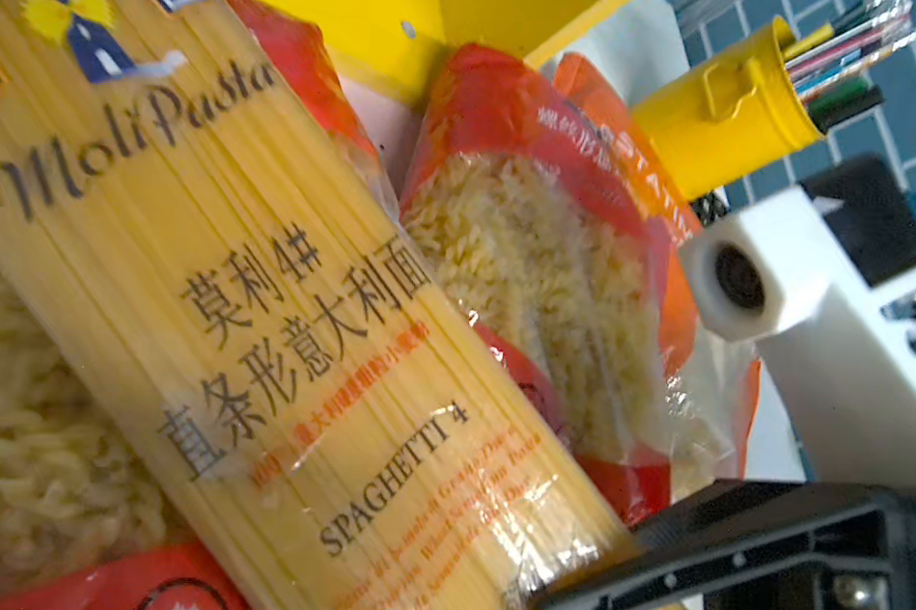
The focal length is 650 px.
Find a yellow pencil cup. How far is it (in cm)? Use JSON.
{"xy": [724, 120], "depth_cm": 47.7}
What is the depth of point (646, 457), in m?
0.274
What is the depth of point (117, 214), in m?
0.132
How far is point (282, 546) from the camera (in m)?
0.129
